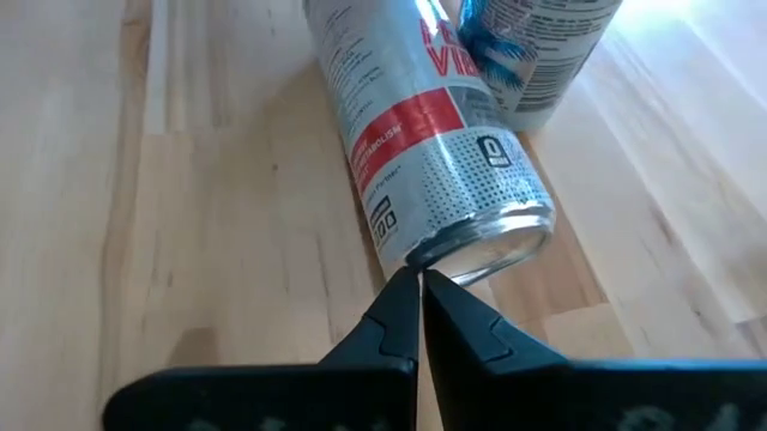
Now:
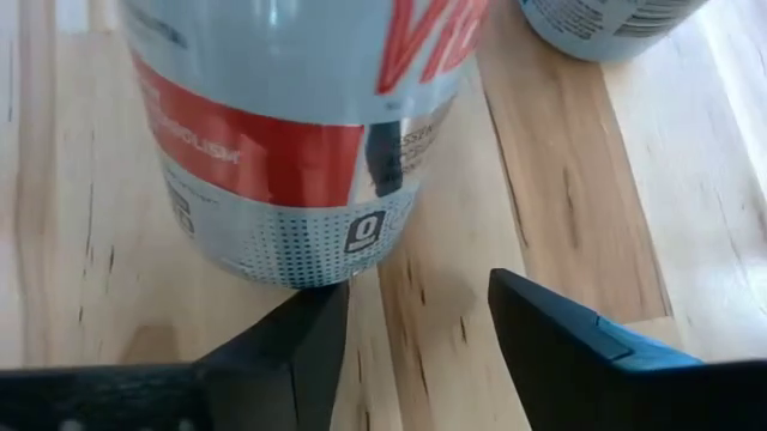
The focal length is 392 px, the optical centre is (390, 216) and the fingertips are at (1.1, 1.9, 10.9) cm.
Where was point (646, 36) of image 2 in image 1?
[539, 110]
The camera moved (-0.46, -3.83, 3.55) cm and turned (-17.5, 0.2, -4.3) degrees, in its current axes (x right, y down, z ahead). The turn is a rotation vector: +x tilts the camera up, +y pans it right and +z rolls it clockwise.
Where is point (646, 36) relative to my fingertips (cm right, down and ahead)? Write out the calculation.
Same point in image 1: (539, 110)
Lens distortion: small
Without the rotation = (539, 110) rotated by (17.5, -0.2, 4.3) degrees = (572, -21)
Shift in x = 572 - 646 = -74 px
Pixels from centre = 572 - 390 = 182 px
Depth = (focal length * move right - pixels from centre * move ahead) / shift = (392 * (-0.46) - 182 * 3.55) / (-74) = (-180.32 - 646.1) / (-74) = -826.42 / (-74) = 11.2 cm
Right of the camera = (x - centre x) * depth / focal length = (646 - 390) * 11.2 / 392 = 7.3 cm
Down from the camera = (y - centre y) * depth / focal length = (36 - 216) * 11.2 / 392 = -5.1 cm
Offset = (right, down, depth) - fingertips = (7.3, -5.1, 11.2) - (1.1, 1.9, 10.9) = (6.2, -7.0, 0.3) cm
If I closed now, would that point be between the fingertips? no
